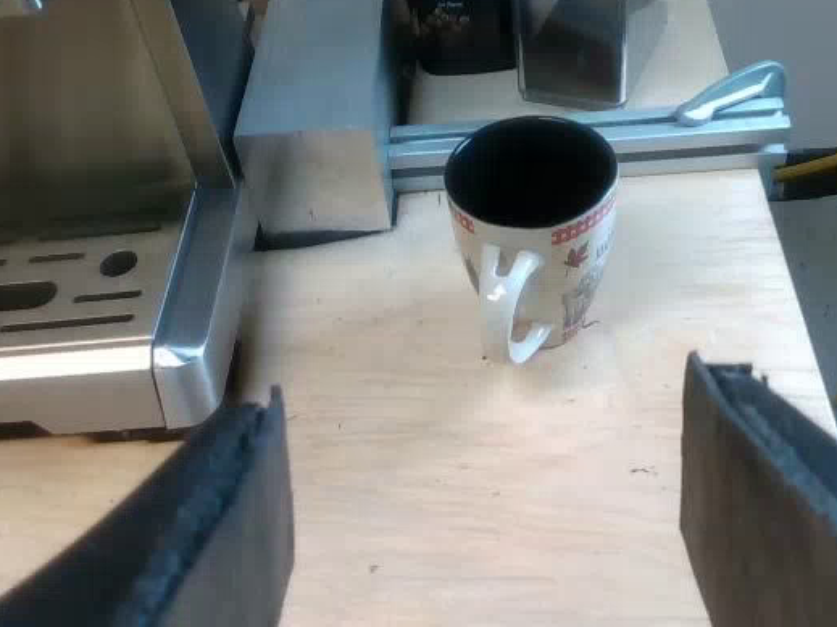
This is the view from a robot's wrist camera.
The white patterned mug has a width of 2.9 inches.
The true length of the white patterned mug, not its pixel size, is 4.6 inches.
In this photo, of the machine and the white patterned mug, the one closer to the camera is the white patterned mug.
